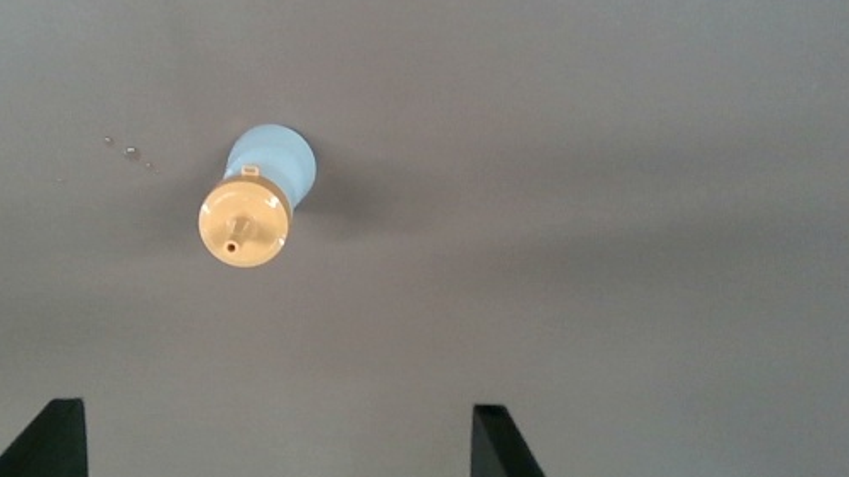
By how much, and which way, is the orange cap at 244,225 off to the side of the gripper? Left 0.036 m.
How far should I advance the hand so its fingertips are level with the orange cap at 244,225? 0.224 m.
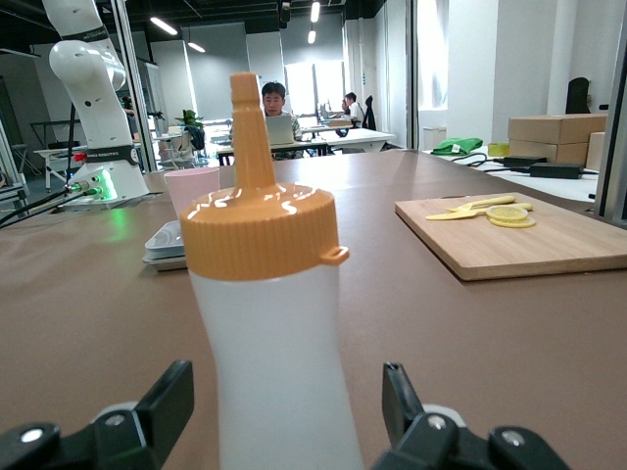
By how much, and which way, is the sauce at 269,323 off to the side of the gripper? Left 0.004 m.
